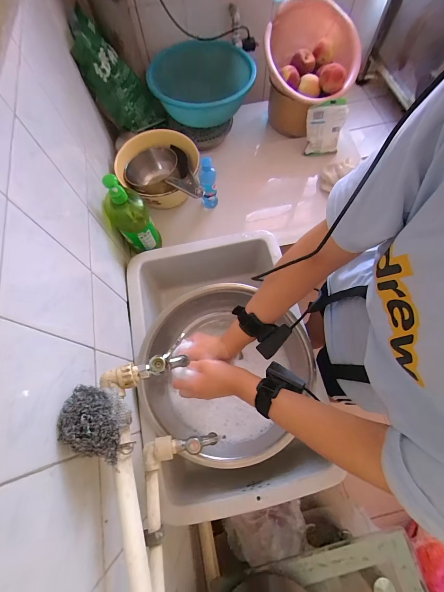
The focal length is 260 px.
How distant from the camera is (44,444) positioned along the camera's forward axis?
0.958ft

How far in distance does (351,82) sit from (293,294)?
73.4 centimetres

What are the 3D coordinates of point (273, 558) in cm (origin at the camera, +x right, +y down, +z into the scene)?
(14.6, 75.0, 75.4)

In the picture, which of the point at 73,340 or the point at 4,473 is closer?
the point at 4,473

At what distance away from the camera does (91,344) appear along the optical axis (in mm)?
439

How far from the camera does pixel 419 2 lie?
0.840m

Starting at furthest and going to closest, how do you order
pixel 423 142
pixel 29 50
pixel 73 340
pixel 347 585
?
pixel 347 585
pixel 29 50
pixel 73 340
pixel 423 142

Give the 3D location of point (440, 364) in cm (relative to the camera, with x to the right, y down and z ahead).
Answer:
(21.1, 6.6, 25.5)

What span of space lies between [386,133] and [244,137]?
0.543 m

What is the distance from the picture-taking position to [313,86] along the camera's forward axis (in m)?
0.747

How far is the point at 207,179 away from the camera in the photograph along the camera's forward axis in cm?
73.4

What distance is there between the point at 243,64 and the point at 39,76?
2.262ft

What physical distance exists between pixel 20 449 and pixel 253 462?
17.57 inches

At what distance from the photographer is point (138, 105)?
0.824 m

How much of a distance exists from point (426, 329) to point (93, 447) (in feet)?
1.263

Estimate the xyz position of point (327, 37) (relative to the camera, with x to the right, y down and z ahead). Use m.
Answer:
(0.305, -0.749, 0.765)

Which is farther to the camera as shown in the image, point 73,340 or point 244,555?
point 244,555

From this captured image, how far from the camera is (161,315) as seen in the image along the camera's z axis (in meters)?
0.590

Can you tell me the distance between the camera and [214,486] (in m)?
0.556

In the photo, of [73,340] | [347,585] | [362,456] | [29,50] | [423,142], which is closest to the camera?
[423,142]

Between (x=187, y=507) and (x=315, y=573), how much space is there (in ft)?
1.419

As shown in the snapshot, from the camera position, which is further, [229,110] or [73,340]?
[229,110]

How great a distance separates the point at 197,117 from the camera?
816 mm
